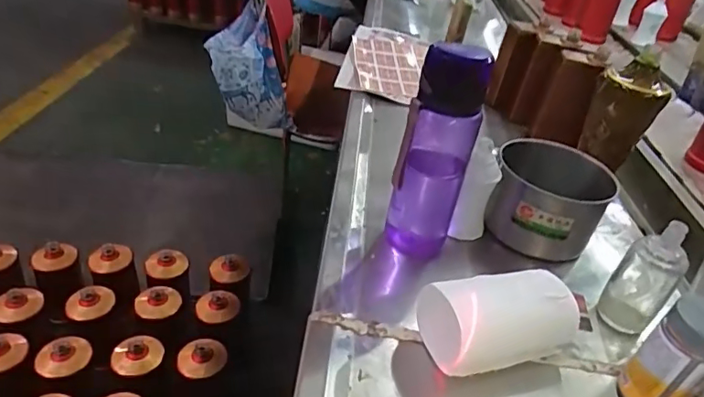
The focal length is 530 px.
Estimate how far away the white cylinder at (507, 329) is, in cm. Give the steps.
Opposite edges: (419, 334), (579, 309)
Real size ≈ 14.8 cm
Size in pixels = √((579 − 419)² + (334 − 309)²) = 162 px
Depth = focal length × real size ÷ size in pixels = 530 × 14.8 ÷ 162 = 48.4 cm
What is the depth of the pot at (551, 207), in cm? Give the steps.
Opposite edges: (499, 161), (618, 191)
Real size ≈ 15.0 cm
Size in pixels = √((618 − 499)² + (191 − 161)²) = 123 px
Depth = focal length × real size ÷ size in pixels = 530 × 15.0 ÷ 123 = 64.6 cm
